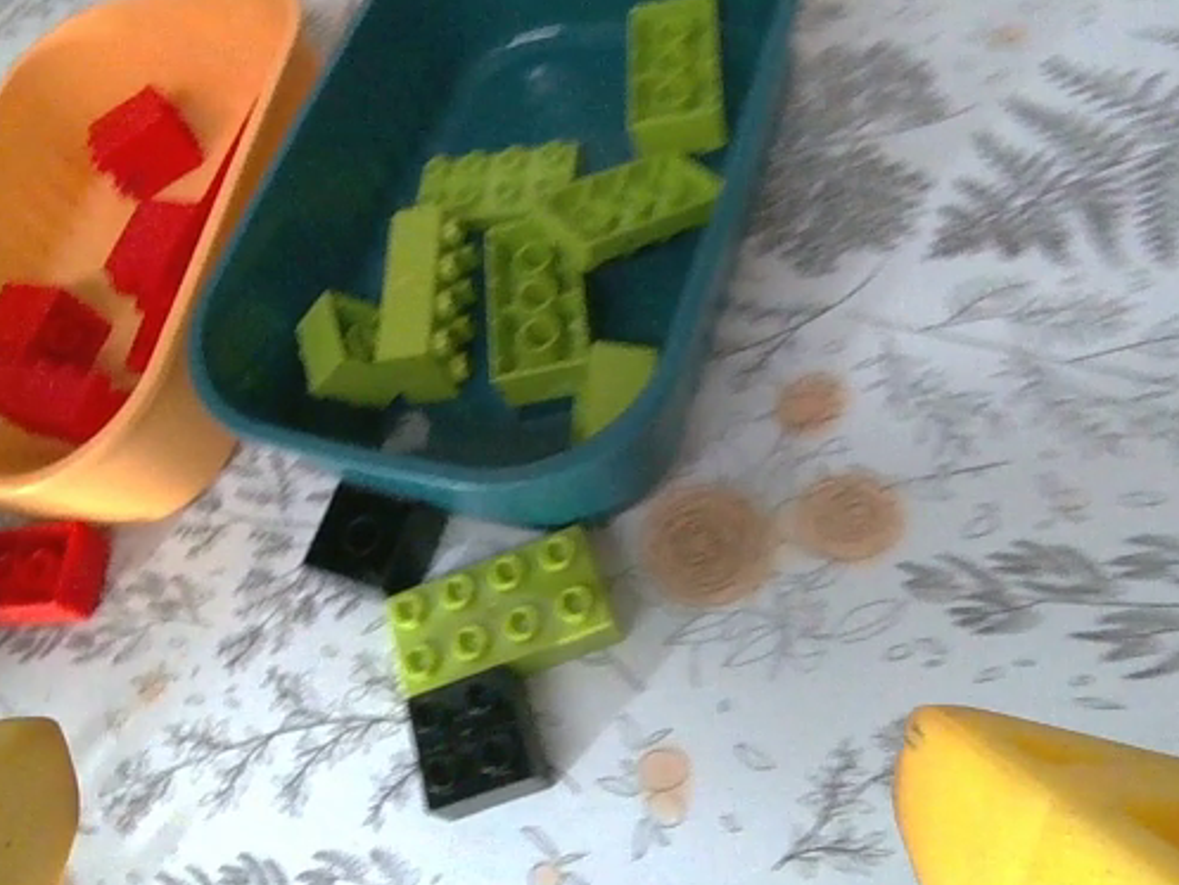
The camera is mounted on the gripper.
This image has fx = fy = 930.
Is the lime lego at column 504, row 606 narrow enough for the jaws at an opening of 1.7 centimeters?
no
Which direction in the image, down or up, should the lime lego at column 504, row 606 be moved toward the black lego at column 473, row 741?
down
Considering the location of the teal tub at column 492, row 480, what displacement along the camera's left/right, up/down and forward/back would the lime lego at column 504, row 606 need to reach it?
left: 0.4 centimeters, up: 3.9 centimeters and back: 3.3 centimeters
